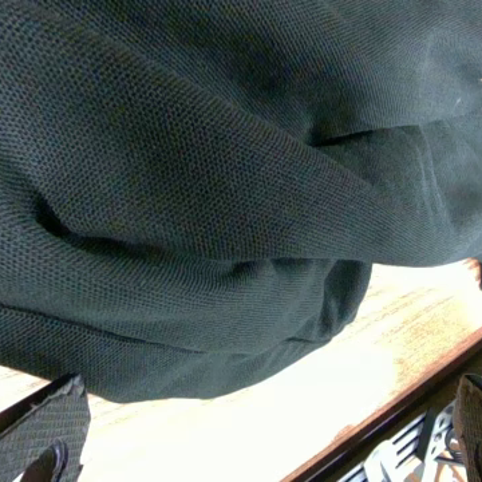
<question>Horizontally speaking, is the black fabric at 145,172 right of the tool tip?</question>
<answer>No.</answer>
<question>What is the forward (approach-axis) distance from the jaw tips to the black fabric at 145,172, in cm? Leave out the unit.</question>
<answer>1.2</answer>
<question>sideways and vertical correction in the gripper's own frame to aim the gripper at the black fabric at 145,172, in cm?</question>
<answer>left 2.4, up 4.7</answer>
